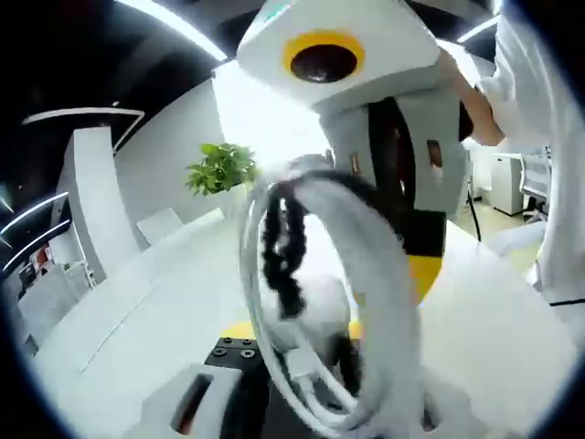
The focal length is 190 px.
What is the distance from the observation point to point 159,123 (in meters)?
1.342

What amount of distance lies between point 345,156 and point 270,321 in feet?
0.282

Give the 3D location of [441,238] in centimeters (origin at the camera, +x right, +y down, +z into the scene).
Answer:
(6.4, 0.4, 7.2)

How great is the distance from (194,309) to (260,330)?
5.96 inches

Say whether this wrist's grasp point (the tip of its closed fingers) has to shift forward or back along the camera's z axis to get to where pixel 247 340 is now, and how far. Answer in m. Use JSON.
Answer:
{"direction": "back", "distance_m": 0.046}

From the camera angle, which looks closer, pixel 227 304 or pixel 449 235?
pixel 227 304

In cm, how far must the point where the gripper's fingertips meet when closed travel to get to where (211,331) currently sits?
9.0

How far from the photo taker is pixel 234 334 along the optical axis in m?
0.084

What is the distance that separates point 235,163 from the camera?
0.753 m

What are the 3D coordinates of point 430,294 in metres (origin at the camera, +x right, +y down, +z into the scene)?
(0.115, 0.057, 0.139)

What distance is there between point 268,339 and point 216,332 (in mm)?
107

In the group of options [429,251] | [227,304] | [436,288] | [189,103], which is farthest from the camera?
[189,103]

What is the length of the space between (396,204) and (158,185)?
6.879ft

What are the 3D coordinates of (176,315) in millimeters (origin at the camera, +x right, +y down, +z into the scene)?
(-137, 93, 165)

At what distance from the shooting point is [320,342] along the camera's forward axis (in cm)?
7.3

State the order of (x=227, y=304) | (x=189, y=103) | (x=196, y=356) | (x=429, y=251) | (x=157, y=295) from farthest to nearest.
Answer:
(x=189, y=103), (x=157, y=295), (x=227, y=304), (x=196, y=356), (x=429, y=251)

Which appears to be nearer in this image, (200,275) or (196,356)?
(196,356)

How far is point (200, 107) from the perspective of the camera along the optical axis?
1357 millimetres

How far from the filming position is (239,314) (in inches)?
6.43

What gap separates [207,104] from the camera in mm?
1356

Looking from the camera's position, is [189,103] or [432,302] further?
[189,103]

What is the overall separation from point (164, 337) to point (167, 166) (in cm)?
191.7

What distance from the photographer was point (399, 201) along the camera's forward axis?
3.26 inches

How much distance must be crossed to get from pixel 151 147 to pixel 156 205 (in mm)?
761

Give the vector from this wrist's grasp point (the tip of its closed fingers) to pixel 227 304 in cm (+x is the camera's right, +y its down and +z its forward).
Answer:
(-7.5, 2.6, 5.6)

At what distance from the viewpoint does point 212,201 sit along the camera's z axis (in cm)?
75.2

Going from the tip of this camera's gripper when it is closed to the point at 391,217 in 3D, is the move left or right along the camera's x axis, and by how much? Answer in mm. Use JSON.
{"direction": "right", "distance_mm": 46}
